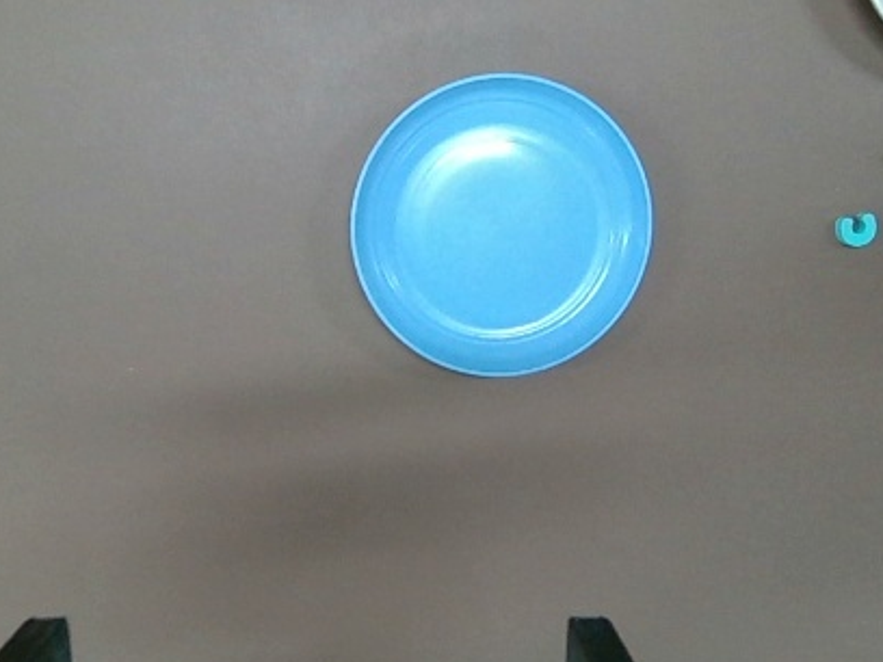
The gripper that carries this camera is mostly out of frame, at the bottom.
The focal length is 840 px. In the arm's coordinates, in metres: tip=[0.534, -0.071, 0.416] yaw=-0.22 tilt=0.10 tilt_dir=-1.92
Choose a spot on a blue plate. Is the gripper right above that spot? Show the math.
Blue plate: at (501, 228)
Where the gripper would land: (367, 295)
Gap right in the picture ~ 0.090 m
Gap up in the picture ~ 0.045 m
Picture right, in the arm's axes = (cos(yaw), sin(yaw)) = (cos(-0.22), sin(-0.22)) = (0.976, -0.218)
Picture up, in the arm's axes = (-sin(yaw), cos(yaw)) = (0.218, 0.976)
Move = gap right * picture right + gap up * picture up = 0.090 * (0.976, -0.218) + 0.045 * (0.218, 0.976) = (0.098, 0.024) m
Goal = tip + move = (0.534, -0.071) + (0.098, 0.024) = (0.632, -0.047) m
Length of the move = sqrt(0.098**2 + 0.024**2) = 0.101 m
Lined up (within 0.02 m)? 0.101 >= 0.02, so no
